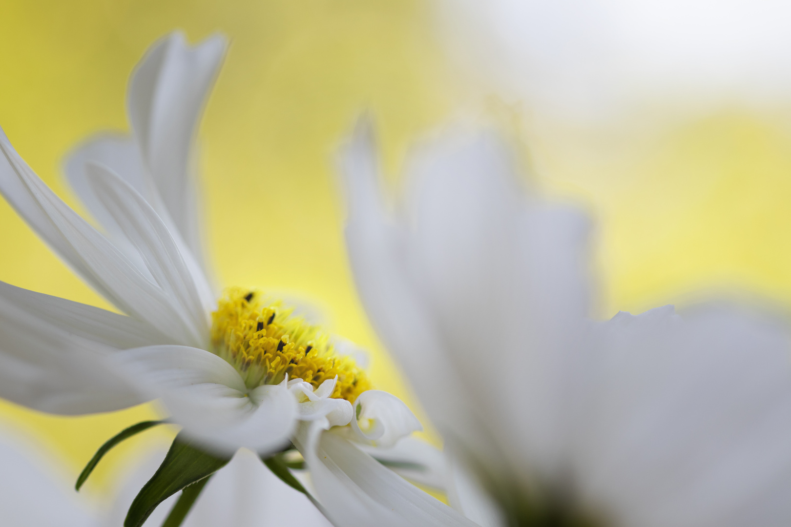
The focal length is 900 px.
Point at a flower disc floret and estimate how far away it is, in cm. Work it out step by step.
Position in the image: (279, 344)
Opposite edges: (213, 313), (369, 389)
Span in the image = sqrt((369 - 213)^2 + (389 - 313)^2) = 174 px
True span ≈ 1.6 cm
Distance = focal length * true span / span in the image = 900 * 1.6 / 174 = 8.3 cm
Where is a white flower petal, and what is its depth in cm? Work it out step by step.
Position in the image: (395, 286)
Opposite edges: (345, 149), (447, 428)
Span in the image = sqrt((447 - 345)^2 + (428 - 149)^2) = 297 px
True span ≈ 2.7 cm
Distance = focal length * true span / span in the image = 900 * 2.7 / 297 = 8.2 cm
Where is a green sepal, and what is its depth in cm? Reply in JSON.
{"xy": [110, 446], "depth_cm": 7.5}
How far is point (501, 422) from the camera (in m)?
0.074
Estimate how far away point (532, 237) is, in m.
0.077
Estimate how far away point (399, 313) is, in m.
0.079
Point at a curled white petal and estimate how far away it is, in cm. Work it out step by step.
Position in the image: (211, 398)
Opposite edges: (118, 352), (289, 435)
Span in the image = sqrt((289 - 118)^2 + (435 - 352)^2) = 190 px
True span ≈ 1.3 cm
Distance = focal length * true span / span in the image = 900 * 1.3 / 190 = 6.2 cm
